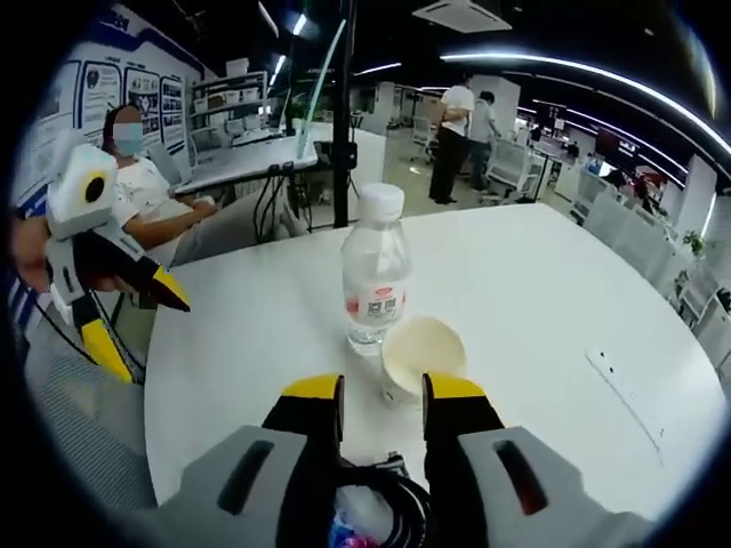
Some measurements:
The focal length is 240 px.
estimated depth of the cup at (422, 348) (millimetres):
179
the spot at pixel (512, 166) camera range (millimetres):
2317
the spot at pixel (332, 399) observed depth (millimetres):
79
